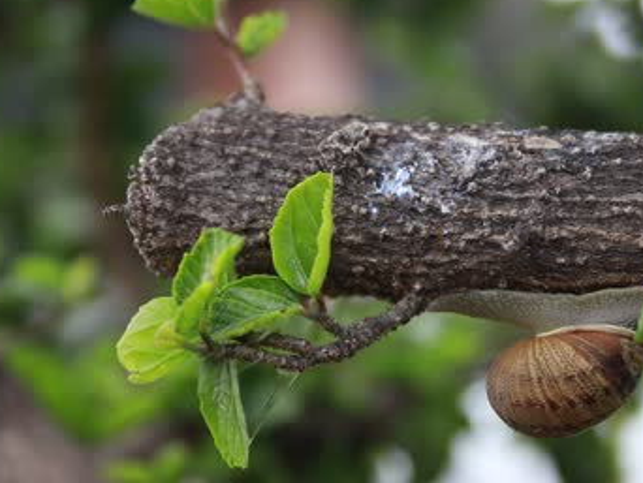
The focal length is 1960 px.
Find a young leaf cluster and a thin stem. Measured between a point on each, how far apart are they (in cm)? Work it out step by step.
Young leaf cluster: pixel (234, 309), depth ~ 34.7 cm
Thin stem: pixel (328, 350), depth ~ 35.5 cm
Offset in the image plane ~ 1.8 cm
Depth offset = 35.5 - 34.7 = 0.8 cm
Total distance = sqrt(offset in the image plane**2 + depth offset**2) = sqrt(1.8**2 + 0.8**2) = 2.0 cm
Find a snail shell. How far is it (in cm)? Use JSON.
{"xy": [566, 378], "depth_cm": 36.5}
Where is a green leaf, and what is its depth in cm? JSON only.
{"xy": [305, 233], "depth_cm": 34.6}
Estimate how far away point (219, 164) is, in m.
0.37
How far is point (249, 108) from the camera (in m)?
0.39
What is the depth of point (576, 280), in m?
0.36
